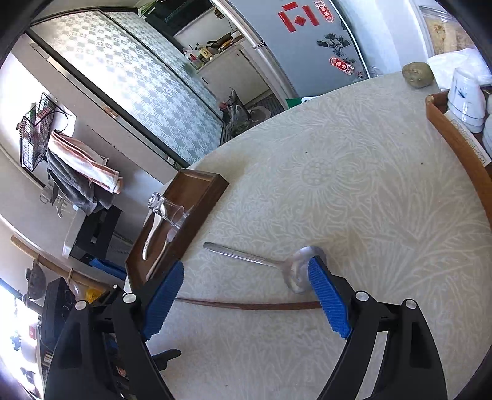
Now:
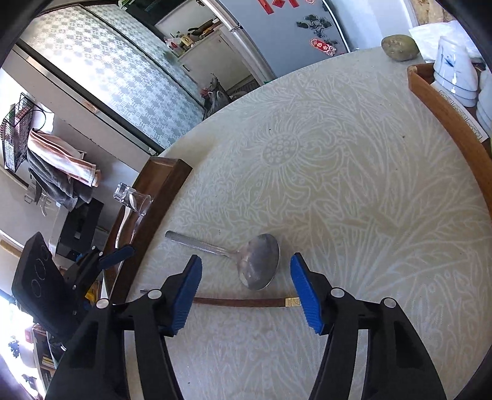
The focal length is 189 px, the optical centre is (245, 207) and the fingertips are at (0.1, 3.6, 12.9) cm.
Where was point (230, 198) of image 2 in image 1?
[273, 214]
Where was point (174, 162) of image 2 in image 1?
[211, 177]
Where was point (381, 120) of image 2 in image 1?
[404, 148]
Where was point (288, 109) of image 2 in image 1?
[322, 134]
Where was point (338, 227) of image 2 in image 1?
[371, 240]
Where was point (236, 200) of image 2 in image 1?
[278, 216]
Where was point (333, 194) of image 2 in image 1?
[366, 213]
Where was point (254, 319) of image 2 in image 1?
[299, 320]
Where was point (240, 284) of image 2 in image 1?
[287, 290]
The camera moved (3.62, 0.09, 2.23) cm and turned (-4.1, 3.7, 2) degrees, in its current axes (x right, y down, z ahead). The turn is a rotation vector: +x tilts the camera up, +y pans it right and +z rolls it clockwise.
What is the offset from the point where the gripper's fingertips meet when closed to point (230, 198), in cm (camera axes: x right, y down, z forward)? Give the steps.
In image 1: (273, 214)
Lens distortion: small
With the camera's turn undone = (273, 214) rotated by (4.1, -3.7, -2) degrees = (261, 200)
Shift in x = 261 − 230 = 31 px
Pixels from centre = 261 − 245 = 16 px
Depth = (focal length × move right − pixels from centre × move ahead) / shift = (189 × 3.62 − 16 × 2.23) / 31 = (684.18 − 35.68) / 31 = 648.5 / 31 = 20.9 cm
Right of the camera = (x − centre x) × depth / focal length = (230 − 245) × 20.9 / 189 = -1.7 cm
Down from the camera = (y − centre y) × depth / focal length = (198 − 207) × 20.9 / 189 = -1.0 cm
From the fingertips = (right, down, depth) − fingertips = (-1.7, -1.0, 20.9) − (0.1, 3.6, 12.9) = (-1.8, -4.6, 8.0) cm
Between the fingers? no
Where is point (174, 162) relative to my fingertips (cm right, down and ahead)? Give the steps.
In image 1: (211, 177)
Lens distortion: too large to triangulate
Depth by eye ≈ 29.6 cm
Right of the camera ≈ -11.9 cm
Down from the camera ≈ -7.6 cm
From the fingertips = (right, down, depth) − fingertips = (-11.9, -7.6, 29.6) − (0.1, 3.6, 12.9) = (-12.0, -11.2, 16.7) cm
Between the fingers? no
